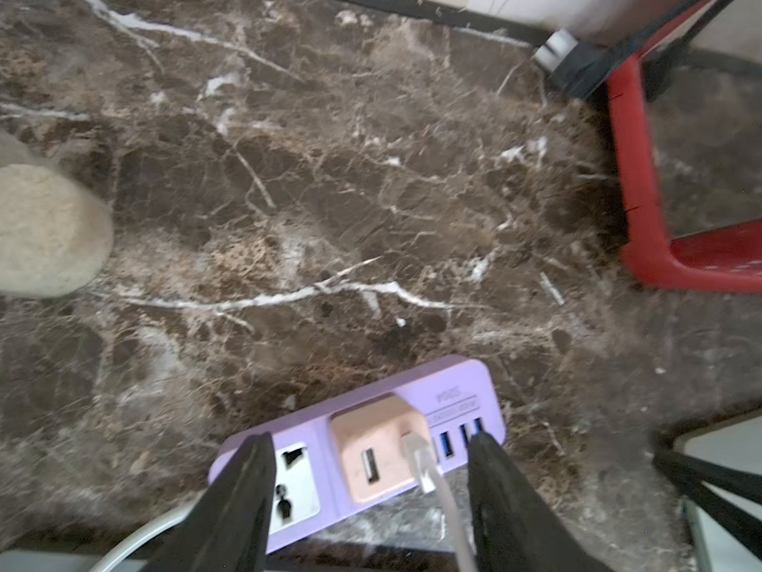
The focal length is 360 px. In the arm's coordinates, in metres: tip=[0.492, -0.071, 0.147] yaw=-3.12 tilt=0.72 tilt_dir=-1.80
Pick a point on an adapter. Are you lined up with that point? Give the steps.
Adapter: pixel (378, 452)
Spot straight below the gripper: (322, 387)
Offset right in the picture ≈ 0.017 m
Offset up in the picture ≈ -0.015 m
Picture right, in the arm's axes = (cos(yaw), sin(yaw)) = (cos(-3.12), sin(-3.12)) = (-1.000, -0.022)
Picture up, in the arm's axes = (-sin(yaw), cos(yaw)) = (0.022, -1.000)
Move = offset right × picture right + offset up × picture up = 0.017 × (-1.000, -0.022) + (-0.015) × (0.022, -1.000) = (-0.017, 0.015) m
Target = tip + move = (0.492, -0.071) + (-0.017, 0.015) = (0.475, -0.056) m
Distance to move = √((-0.017)² + 0.015²) = 0.023 m
Lined up (within 0.02 m)? 0.023 ≥ 0.02, so no
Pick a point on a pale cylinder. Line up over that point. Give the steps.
Pale cylinder: pixel (19, 229)
Spot straight below the gripper: (322, 387)
Offset right in the picture ≈ -0.129 m
Offset up in the picture ≈ 0.069 m
Picture right, in the arm's axes = (cos(yaw), sin(yaw)) = (cos(-3.12), sin(-3.12)) = (-1.000, -0.022)
Picture up, in the arm's axes = (-sin(yaw), cos(yaw)) = (0.022, -1.000)
Move = offset right × picture right + offset up × picture up = -0.129 × (-1.000, -0.022) + 0.069 × (0.022, -1.000) = (0.131, -0.066) m
Target = tip + move = (0.492, -0.071) + (0.131, -0.066) = (0.623, -0.137) m
Distance to move = √(0.131² + (-0.066)²) = 0.147 m
Lined up before moving (within 0.02 m)? 0.147 ≥ 0.02, so no
